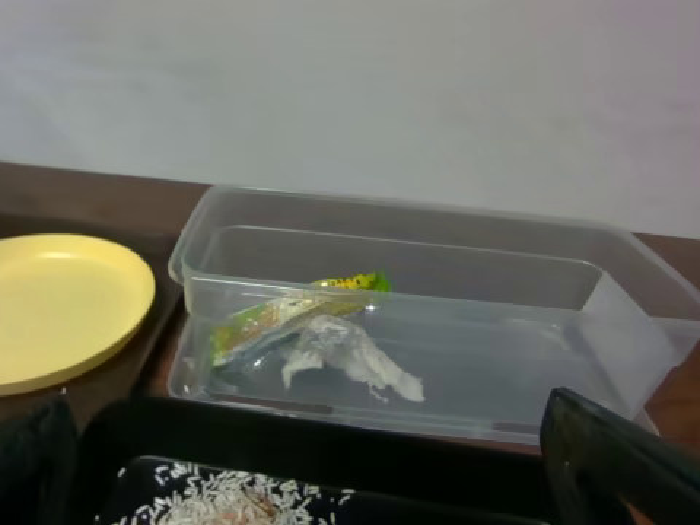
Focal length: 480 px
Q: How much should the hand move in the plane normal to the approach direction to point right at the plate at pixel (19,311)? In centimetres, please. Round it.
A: Left: 21 centimetres, down: 11 centimetres
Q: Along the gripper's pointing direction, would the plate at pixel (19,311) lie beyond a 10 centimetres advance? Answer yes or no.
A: Yes
